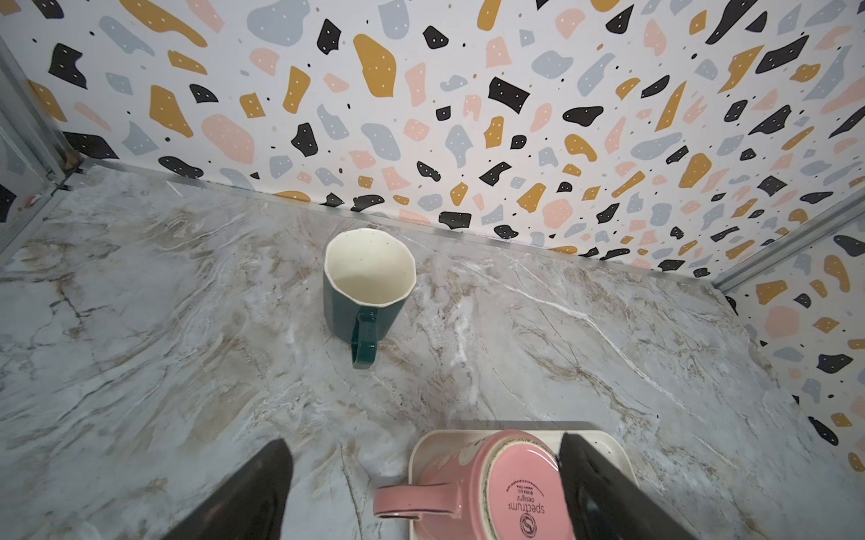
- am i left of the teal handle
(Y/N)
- N.
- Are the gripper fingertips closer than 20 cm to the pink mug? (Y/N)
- Y.
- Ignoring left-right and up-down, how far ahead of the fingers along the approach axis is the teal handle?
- Approximately 14.5 cm.
